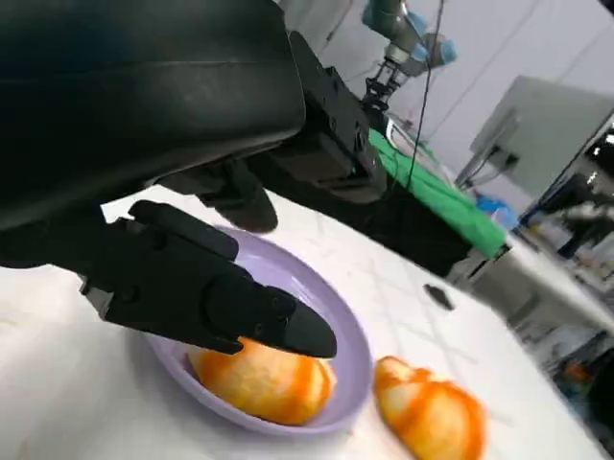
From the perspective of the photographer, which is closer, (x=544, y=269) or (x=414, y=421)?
(x=414, y=421)

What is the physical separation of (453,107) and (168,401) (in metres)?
2.156

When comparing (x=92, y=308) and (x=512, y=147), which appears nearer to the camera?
(x=92, y=308)

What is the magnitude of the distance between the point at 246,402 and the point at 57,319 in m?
0.120

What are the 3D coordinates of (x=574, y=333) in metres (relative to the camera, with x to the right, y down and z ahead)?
(1.388, 0.547, 1.979)

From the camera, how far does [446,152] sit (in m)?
2.146

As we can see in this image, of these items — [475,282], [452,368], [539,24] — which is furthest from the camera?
[539,24]

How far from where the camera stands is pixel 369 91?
49.14 inches

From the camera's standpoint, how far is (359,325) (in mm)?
342

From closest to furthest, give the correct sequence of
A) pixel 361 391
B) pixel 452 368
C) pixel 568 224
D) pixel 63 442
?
1. pixel 63 442
2. pixel 361 391
3. pixel 452 368
4. pixel 568 224

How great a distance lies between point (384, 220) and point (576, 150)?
0.730 metres

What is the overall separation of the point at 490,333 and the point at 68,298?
59.5cm

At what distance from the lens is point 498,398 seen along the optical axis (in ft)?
1.461

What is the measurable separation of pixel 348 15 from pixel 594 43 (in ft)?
4.158

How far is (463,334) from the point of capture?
546mm

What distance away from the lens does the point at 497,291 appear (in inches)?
42.90

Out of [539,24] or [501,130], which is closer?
[501,130]

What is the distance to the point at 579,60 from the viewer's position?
1.940 m

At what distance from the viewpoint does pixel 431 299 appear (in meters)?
0.586

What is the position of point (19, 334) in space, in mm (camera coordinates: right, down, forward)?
(-156, 56, 199)

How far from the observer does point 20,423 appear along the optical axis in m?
0.169

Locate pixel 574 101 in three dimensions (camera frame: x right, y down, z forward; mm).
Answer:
(855, -428, 1219)

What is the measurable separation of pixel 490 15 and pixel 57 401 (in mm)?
2250
